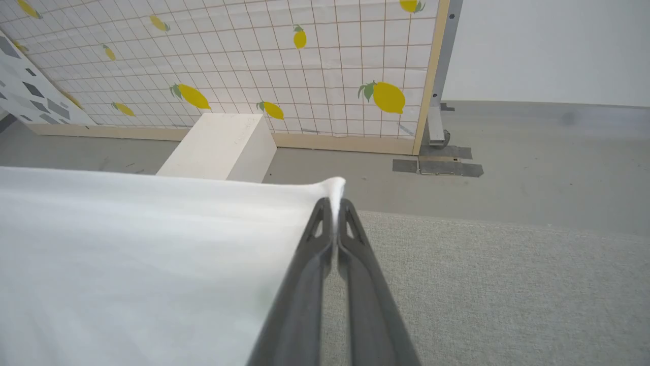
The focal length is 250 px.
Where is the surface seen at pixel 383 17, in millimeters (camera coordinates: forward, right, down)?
(494, 118, -331)

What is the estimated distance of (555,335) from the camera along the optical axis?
17.3cm

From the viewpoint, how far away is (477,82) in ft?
2.339

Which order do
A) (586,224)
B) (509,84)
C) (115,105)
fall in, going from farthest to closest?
(115,105)
(509,84)
(586,224)

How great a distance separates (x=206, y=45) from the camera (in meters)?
0.626

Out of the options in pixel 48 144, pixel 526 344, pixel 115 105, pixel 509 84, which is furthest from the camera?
pixel 48 144

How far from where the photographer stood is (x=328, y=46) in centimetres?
56.3

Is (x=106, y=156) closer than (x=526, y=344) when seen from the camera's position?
No

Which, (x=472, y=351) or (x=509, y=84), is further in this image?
(x=509, y=84)

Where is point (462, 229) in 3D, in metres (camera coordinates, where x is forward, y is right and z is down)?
(0.252, 0.140, 0.047)

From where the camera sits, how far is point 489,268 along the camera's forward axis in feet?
0.703

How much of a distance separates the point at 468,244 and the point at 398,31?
46.0 cm

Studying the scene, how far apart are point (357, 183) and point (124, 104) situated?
882 mm

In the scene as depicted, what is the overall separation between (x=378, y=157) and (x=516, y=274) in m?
0.598

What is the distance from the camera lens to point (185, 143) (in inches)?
29.41

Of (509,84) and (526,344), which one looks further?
(509,84)

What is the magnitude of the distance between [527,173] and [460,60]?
0.363 m

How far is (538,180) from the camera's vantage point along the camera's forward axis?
65.9cm

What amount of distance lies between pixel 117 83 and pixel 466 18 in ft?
3.465

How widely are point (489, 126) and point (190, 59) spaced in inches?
36.32

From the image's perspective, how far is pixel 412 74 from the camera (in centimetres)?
57.4

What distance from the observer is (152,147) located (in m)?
0.987

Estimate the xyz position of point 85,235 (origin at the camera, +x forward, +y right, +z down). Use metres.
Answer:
(0.199, -0.198, 0.044)
